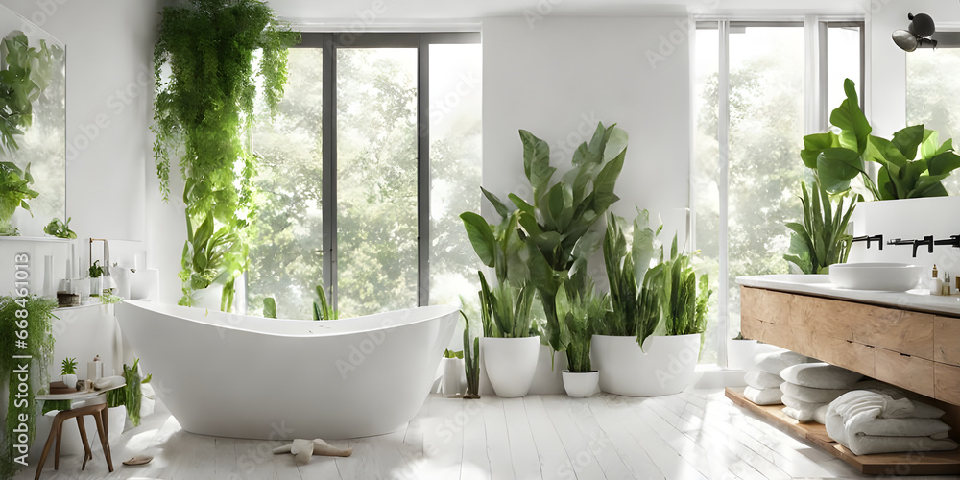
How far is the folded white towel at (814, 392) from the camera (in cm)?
330.9
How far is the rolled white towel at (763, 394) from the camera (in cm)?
372.9
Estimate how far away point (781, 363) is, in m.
3.723
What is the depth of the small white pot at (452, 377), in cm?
434.0
